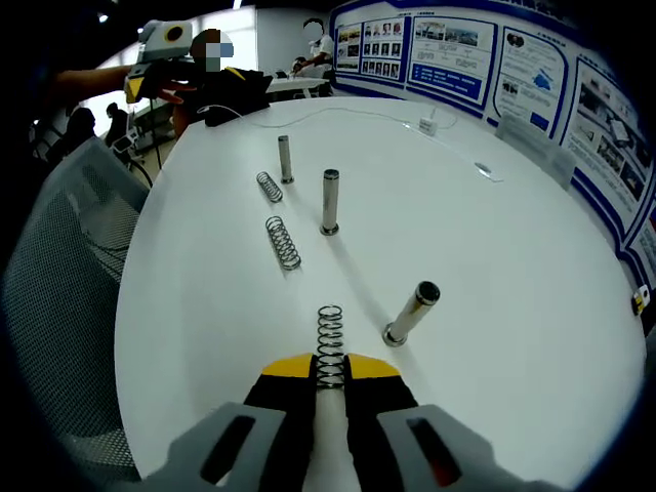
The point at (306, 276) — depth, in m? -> 0.161
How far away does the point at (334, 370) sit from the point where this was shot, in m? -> 0.115
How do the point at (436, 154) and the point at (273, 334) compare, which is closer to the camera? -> point at (273, 334)
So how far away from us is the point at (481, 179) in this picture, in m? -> 0.296
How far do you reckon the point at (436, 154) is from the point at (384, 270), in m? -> 0.307
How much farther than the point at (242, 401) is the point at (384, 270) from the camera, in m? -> 0.069
